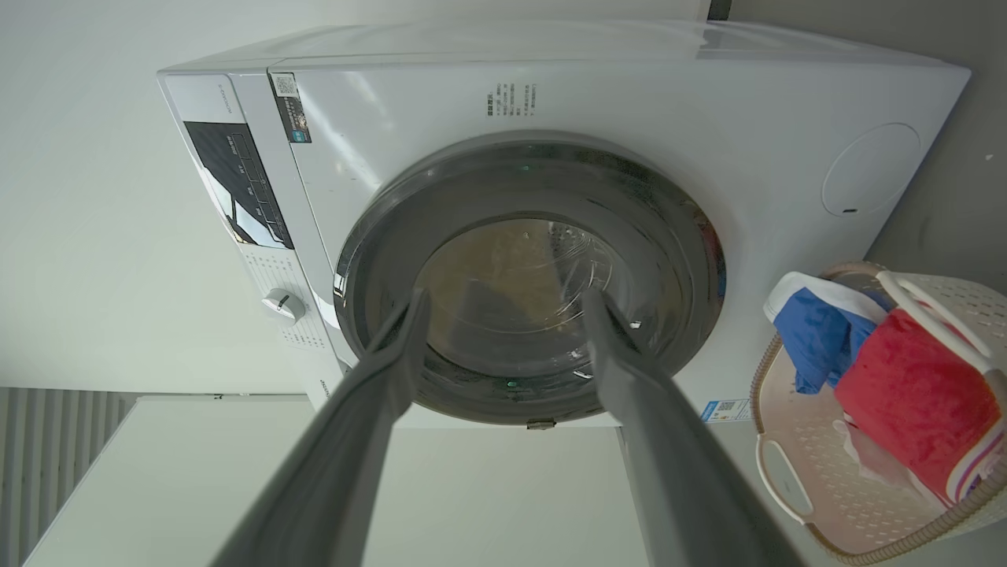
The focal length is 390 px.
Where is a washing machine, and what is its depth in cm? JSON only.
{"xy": [512, 164], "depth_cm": 35.5}
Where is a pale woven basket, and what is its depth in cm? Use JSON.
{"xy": [868, 522], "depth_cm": 42.2}
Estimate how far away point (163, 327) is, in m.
1.314
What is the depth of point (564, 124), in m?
0.383
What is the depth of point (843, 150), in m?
0.405
